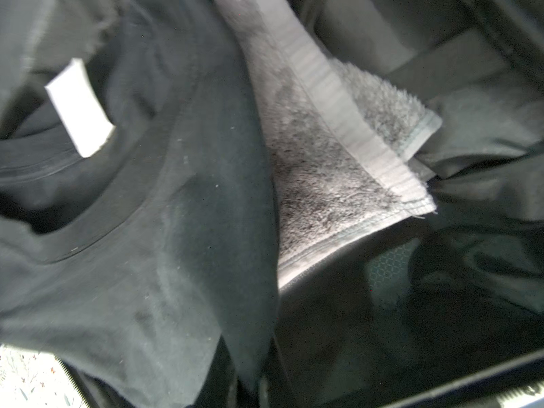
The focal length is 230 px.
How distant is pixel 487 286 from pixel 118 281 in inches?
8.50

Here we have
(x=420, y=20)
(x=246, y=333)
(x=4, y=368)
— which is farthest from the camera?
(x=4, y=368)

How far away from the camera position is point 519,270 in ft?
0.446

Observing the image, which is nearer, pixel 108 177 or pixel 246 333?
pixel 246 333

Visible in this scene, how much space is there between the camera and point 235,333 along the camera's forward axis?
75 millimetres

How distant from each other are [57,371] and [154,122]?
1.756ft

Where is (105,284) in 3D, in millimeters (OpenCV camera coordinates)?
(-106, 48, 136)

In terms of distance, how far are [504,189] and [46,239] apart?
0.276 m

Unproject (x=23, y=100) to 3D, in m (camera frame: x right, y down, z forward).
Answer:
(-0.177, -0.070, 0.144)

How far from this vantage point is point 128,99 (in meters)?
0.125

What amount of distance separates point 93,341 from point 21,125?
0.504ft

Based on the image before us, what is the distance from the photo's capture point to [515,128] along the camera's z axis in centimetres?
11.8

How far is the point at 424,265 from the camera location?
0.607 ft

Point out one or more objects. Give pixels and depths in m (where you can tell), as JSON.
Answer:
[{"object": "shirt", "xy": [146, 282]}, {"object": "towel", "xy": [323, 177], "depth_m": 0.139}]

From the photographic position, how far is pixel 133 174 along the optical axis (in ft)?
0.412

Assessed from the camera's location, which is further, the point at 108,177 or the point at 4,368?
the point at 4,368

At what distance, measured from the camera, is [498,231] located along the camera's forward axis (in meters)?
0.155

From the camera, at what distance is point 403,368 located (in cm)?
15.8
